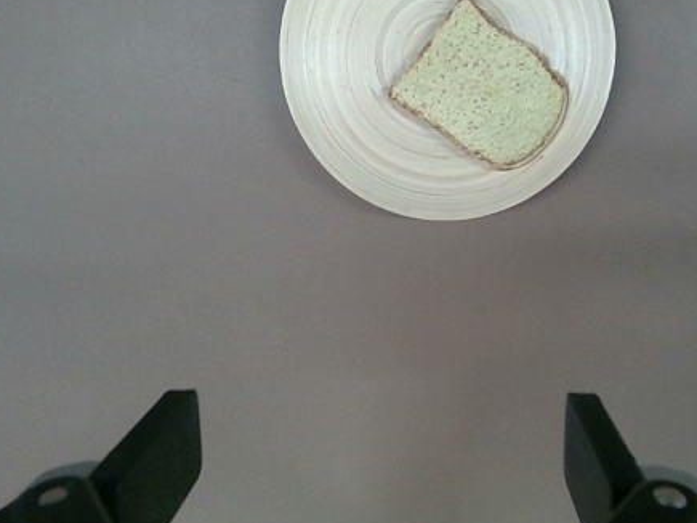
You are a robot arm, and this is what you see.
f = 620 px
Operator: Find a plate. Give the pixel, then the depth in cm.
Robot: (367, 10), 57.6 centimeters
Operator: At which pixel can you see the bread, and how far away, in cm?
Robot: (481, 105), 56.8 centimeters
